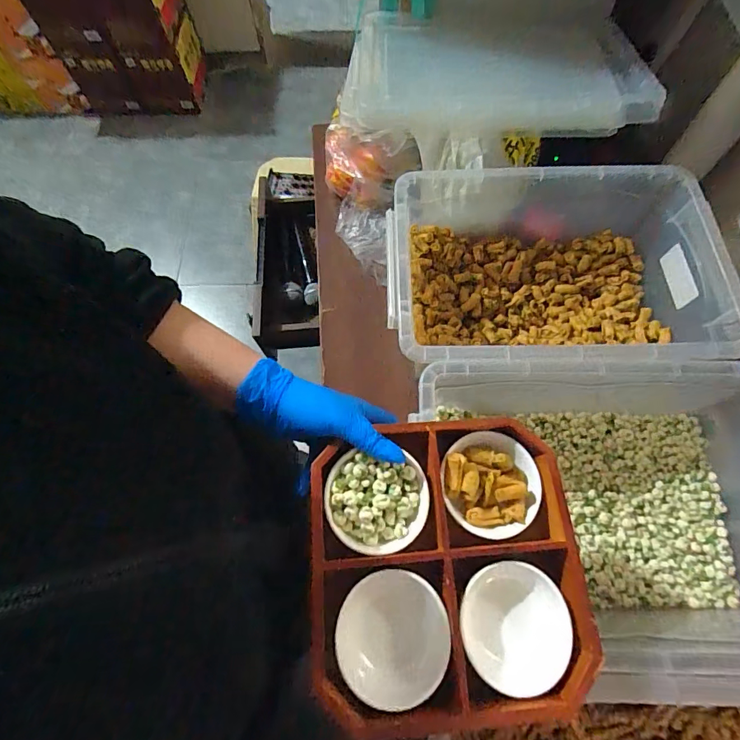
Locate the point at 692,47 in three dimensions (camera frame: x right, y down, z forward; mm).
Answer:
(619, -620, 749)

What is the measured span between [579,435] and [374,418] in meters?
0.326

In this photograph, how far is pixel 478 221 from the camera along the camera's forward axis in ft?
2.134

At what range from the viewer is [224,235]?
5.771 ft

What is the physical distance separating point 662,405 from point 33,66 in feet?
8.873

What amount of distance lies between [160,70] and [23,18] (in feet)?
1.714

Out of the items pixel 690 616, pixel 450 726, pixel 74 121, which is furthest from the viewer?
pixel 74 121

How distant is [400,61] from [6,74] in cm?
221.6

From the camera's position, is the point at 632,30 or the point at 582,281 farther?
the point at 632,30

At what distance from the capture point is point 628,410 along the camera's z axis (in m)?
0.560

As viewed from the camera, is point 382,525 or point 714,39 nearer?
point 382,525

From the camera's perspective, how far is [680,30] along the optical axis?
2.384ft

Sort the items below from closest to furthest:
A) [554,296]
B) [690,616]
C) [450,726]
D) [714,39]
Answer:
[450,726]
[690,616]
[554,296]
[714,39]

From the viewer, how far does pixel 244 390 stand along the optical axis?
0.369 metres

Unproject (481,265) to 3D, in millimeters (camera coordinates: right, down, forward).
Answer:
(172, -165, 645)

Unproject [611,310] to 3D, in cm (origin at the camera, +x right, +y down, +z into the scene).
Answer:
(35.4, -9.1, 61.5)

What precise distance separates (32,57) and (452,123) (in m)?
2.319

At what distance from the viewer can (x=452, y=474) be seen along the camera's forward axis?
0.370m

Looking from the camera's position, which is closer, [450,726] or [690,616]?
[450,726]

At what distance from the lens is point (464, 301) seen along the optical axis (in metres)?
0.621

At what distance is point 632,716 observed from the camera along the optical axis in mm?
440

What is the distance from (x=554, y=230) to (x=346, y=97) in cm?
40.7

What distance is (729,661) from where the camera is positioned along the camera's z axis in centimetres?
37.2
